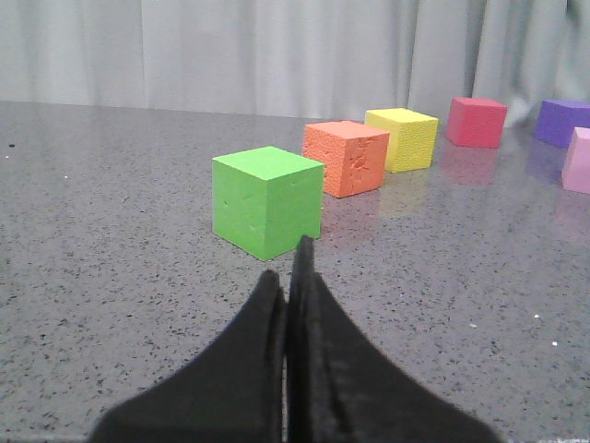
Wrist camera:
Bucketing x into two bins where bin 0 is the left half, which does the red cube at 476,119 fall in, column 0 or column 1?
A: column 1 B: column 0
A
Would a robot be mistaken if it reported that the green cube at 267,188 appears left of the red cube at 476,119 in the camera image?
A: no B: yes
A
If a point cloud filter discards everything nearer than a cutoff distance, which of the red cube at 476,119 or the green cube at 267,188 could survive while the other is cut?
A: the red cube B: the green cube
A
